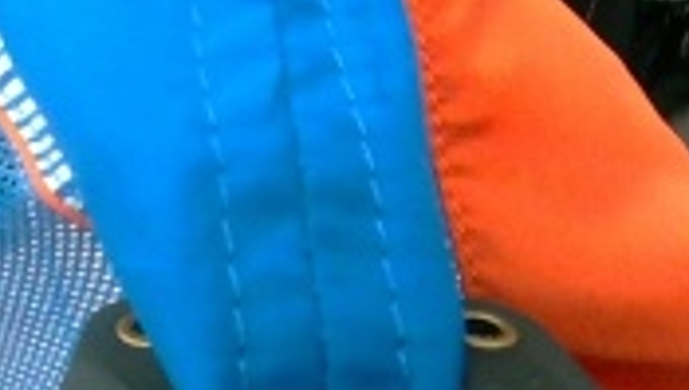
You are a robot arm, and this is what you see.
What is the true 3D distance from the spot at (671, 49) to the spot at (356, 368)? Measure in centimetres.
204 cm

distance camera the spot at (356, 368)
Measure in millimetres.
About 71 mm.

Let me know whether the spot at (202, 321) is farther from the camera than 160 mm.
no

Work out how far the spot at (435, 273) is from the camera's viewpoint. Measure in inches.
Around 3 in.

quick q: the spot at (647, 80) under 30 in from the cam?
no

